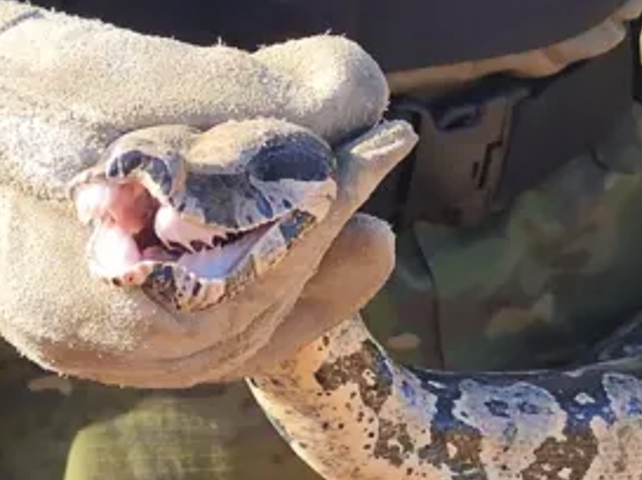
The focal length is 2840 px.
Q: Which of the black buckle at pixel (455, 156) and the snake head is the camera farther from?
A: The black buckle.
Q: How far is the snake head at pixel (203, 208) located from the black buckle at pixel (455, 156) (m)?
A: 0.38 metres.
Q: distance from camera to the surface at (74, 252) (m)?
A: 1.08 metres.
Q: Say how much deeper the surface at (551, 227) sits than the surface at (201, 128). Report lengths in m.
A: 0.39 metres.
